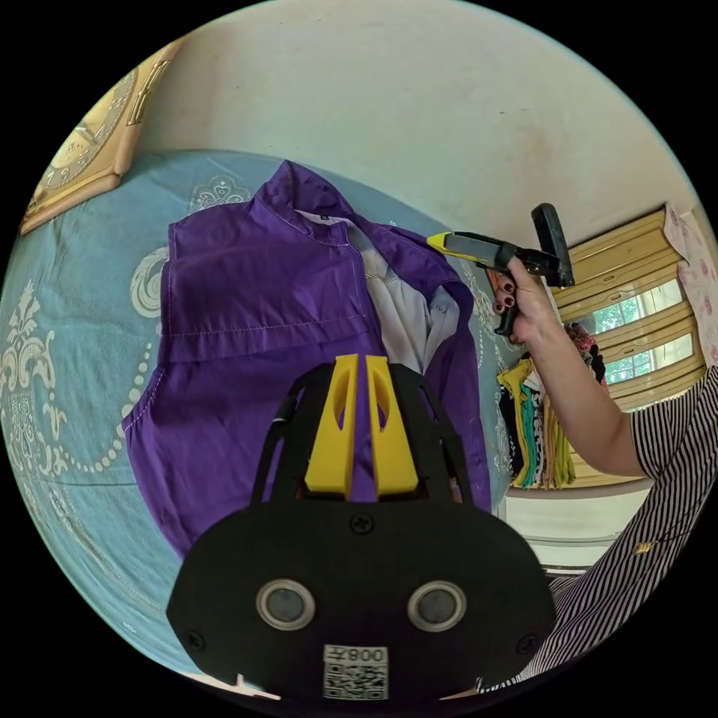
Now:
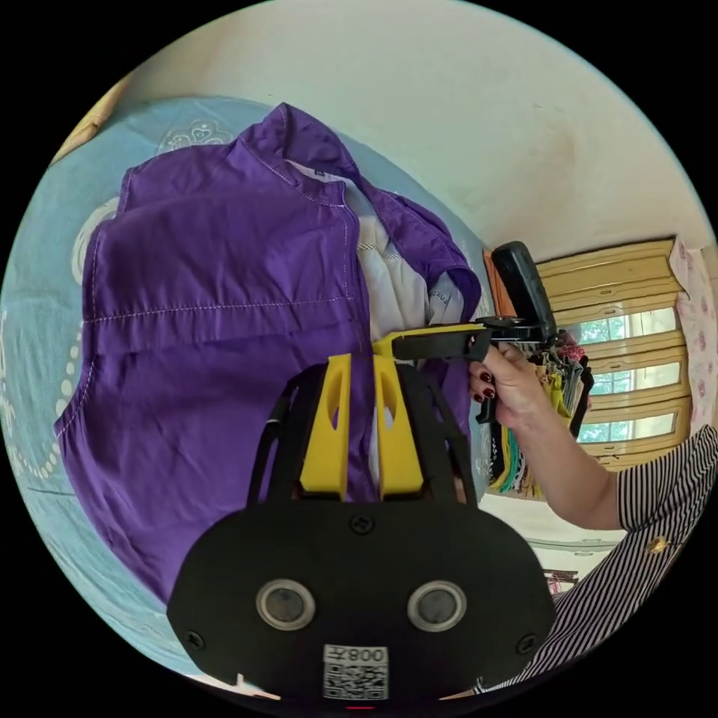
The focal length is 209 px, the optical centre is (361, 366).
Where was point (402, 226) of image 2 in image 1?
[398, 253]
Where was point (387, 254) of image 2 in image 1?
[388, 279]
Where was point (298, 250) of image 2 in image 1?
[318, 283]
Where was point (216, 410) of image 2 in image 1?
[266, 403]
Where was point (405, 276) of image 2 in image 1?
[406, 295]
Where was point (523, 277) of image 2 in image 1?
moved
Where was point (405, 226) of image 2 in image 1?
[401, 253]
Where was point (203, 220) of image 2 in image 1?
[244, 264]
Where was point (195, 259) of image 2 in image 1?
[242, 293]
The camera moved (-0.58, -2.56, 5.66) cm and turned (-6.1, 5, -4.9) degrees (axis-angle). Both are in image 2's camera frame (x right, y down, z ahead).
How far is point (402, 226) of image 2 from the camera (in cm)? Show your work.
Same point in image 1: (398, 253)
Lens distortion: too large to triangulate
Depth by eye ~ 28.9 cm
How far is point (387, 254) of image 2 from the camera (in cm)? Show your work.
Same point in image 1: (388, 279)
Lens distortion: too large to triangulate
Depth by eye ~ 29.3 cm
